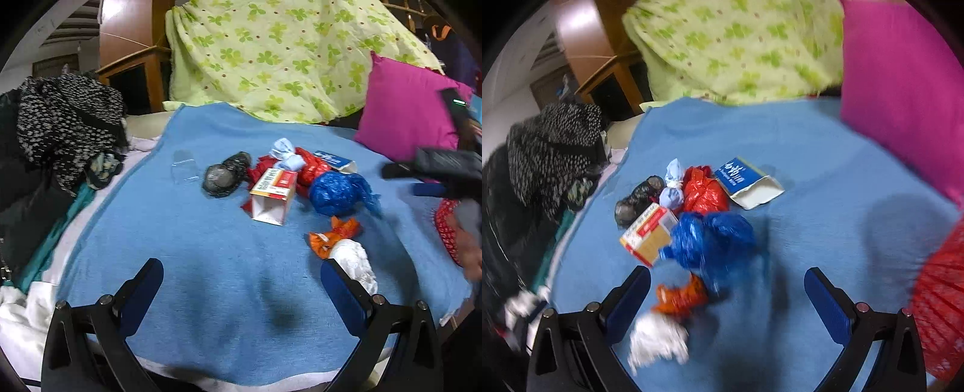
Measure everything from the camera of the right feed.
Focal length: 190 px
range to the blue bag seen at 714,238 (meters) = 0.19
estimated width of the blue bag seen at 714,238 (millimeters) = 94
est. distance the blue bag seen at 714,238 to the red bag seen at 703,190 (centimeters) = 8
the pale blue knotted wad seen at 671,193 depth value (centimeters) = 25
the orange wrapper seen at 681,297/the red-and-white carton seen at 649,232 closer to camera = orange wrapper
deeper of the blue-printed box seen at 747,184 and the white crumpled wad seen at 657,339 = blue-printed box
